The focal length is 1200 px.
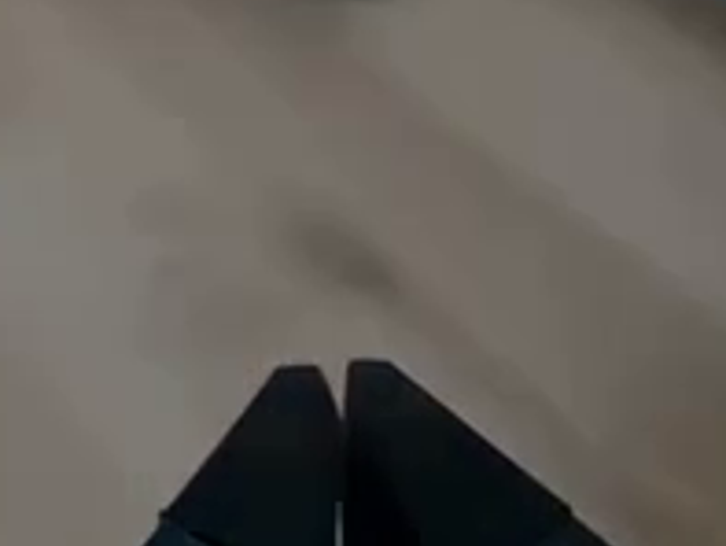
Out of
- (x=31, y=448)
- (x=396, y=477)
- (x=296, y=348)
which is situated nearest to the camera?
(x=396, y=477)

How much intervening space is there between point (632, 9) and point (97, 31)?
8.4 cm

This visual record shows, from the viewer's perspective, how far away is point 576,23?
0.151 metres

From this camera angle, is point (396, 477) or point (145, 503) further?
point (145, 503)

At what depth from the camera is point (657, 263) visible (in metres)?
0.145

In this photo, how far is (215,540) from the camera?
0.230 ft

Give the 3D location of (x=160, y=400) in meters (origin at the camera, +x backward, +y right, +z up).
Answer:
(-0.176, -0.030, -0.019)

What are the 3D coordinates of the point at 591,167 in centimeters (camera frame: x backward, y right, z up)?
(-14.9, 2.7, 1.3)

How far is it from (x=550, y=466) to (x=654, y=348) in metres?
0.019

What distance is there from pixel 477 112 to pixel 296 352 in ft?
0.133

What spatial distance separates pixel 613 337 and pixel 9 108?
10.6cm

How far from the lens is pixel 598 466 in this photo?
147 mm

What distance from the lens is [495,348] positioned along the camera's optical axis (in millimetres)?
153

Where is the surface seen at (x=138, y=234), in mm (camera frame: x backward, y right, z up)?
(-180, -34, 6)

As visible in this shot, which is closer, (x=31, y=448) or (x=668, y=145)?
(x=668, y=145)

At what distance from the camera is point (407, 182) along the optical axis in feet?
0.525

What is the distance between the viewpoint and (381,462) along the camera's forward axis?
0.083 m

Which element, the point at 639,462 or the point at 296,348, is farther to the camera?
the point at 296,348

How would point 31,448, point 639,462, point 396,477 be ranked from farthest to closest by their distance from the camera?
point 31,448 → point 639,462 → point 396,477

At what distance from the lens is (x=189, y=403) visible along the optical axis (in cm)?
17.4

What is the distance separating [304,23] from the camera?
0.553ft

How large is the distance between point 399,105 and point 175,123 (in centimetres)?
3.7
